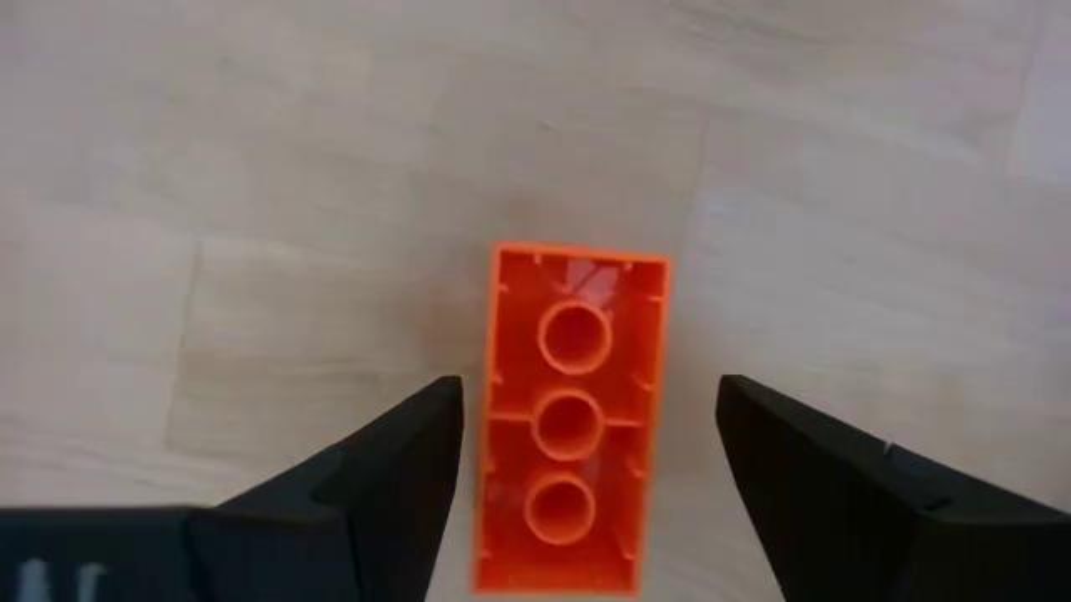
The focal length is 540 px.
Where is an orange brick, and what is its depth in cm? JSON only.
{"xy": [574, 438], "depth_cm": 8.9}
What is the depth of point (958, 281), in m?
0.121
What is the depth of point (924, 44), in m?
0.115
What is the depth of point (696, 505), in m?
0.119
